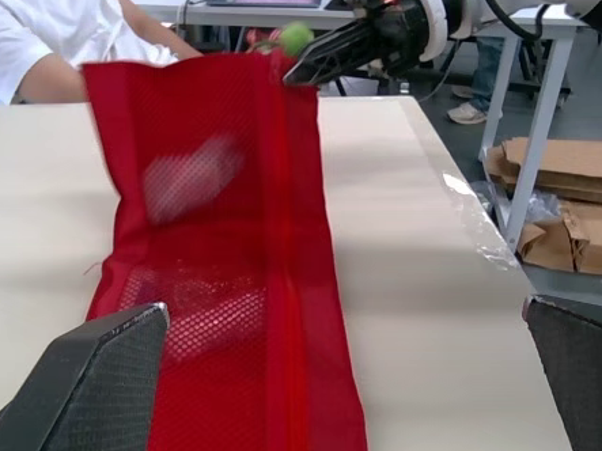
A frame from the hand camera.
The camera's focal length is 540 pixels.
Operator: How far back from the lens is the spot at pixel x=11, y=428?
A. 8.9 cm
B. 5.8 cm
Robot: B.
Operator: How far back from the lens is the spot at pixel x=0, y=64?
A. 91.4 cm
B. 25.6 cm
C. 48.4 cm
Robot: A.
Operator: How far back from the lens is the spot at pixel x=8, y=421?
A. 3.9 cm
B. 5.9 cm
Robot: B.
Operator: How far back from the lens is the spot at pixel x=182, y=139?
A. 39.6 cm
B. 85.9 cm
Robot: A.
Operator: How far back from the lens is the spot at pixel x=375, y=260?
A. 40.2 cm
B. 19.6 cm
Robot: A.
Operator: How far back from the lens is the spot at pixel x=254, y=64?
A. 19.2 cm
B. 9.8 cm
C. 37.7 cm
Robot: C.
